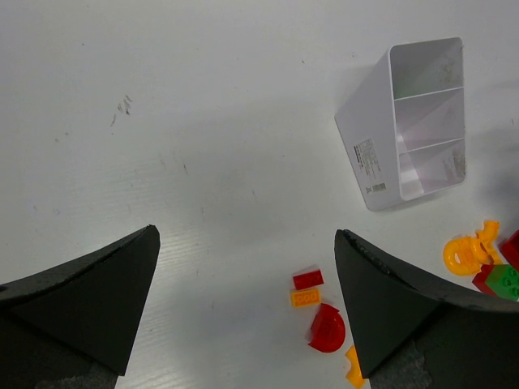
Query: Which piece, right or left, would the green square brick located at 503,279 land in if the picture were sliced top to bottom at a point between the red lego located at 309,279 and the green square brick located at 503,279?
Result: Right
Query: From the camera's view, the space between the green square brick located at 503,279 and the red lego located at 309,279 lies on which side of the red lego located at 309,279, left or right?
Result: Right
